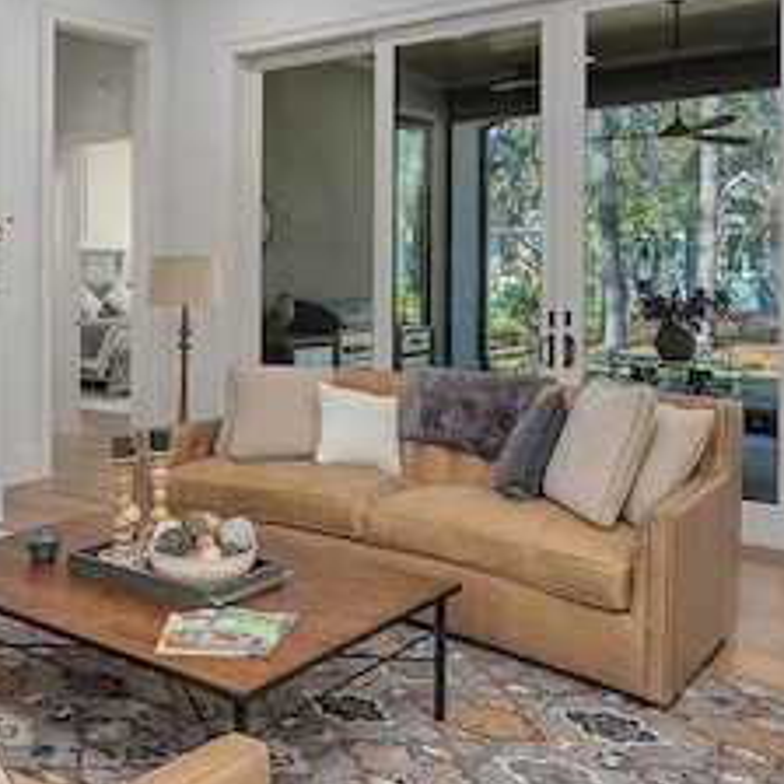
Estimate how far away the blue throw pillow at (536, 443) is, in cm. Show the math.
Opposite edges: (557, 387), (518, 500)
True size ~ 40.9 cm
Size in the image = sqrt((557 - 518)**2 + (500 - 387)**2) = 120 px
Focal length ~ 1030 px
Depth = focal length * true size / size in the image = 1030 * 40.9 / 120 = 351.1 cm
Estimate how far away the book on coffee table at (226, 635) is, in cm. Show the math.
Opposite edges: (160, 629), (292, 628)
True size ~ 31.1 cm
Size in the image = sqrt((292 - 160)**2 + (629 - 628)**2) = 132 px
Depth = focal length * true size / size in the image = 1030 * 31.1 / 132 = 242.7 cm
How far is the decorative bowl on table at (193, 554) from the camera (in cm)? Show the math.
Opposite edges: (142, 550), (257, 550)
True size ~ 31.0 cm
Size in the image = 257 - 142 = 115 px
Depth = focal length * true size / size in the image = 1030 * 31.0 / 115 = 277.7 cm
